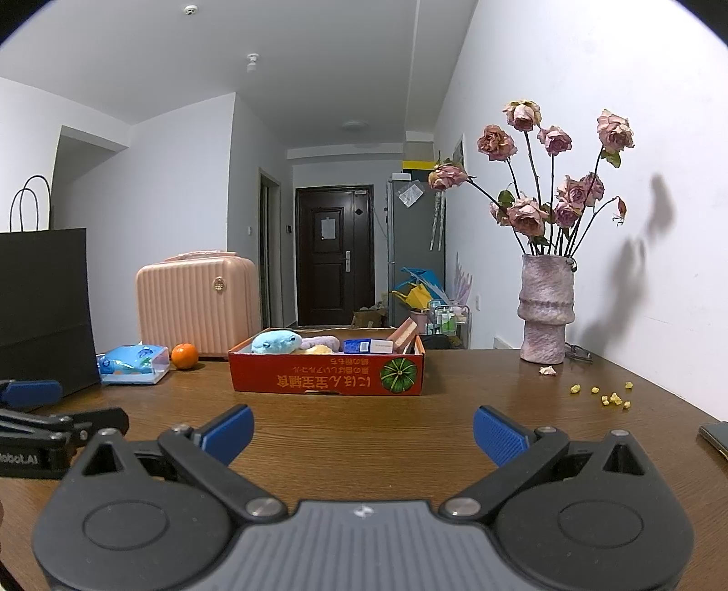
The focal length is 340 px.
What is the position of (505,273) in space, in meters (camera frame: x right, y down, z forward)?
(0.668, -0.262, 1.509)

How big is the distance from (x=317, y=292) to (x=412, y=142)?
259.9cm

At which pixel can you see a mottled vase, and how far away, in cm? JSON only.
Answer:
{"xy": [545, 309], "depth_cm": 64.6}

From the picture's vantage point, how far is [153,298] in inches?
27.80

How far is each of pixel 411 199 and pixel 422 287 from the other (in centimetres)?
91.9

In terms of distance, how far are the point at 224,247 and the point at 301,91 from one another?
5.670 feet

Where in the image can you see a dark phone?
(717,435)

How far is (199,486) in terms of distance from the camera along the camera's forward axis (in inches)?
2.47

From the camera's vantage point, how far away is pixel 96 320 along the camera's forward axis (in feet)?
9.80

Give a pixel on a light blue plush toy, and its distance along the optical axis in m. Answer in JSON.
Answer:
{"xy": [275, 342], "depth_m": 0.566}

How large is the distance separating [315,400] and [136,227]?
11.106ft

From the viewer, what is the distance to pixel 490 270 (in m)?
1.74

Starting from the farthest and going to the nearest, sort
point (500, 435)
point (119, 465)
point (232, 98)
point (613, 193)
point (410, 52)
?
point (232, 98), point (410, 52), point (613, 193), point (500, 435), point (119, 465)

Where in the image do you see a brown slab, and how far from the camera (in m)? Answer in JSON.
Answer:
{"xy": [402, 334], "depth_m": 0.633}

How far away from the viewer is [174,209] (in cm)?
273.6

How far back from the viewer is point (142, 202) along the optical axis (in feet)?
8.94

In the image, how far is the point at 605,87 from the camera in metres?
0.51

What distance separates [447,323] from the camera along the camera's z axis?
7.029 ft

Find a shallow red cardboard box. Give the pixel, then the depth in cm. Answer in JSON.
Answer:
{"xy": [327, 378], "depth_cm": 53.8}

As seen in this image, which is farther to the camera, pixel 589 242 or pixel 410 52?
pixel 410 52

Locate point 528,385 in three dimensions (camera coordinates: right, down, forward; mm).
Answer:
(297, 104, 559)

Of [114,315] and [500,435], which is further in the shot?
[114,315]

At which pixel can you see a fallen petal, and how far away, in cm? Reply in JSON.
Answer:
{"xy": [548, 370], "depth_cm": 60.6}
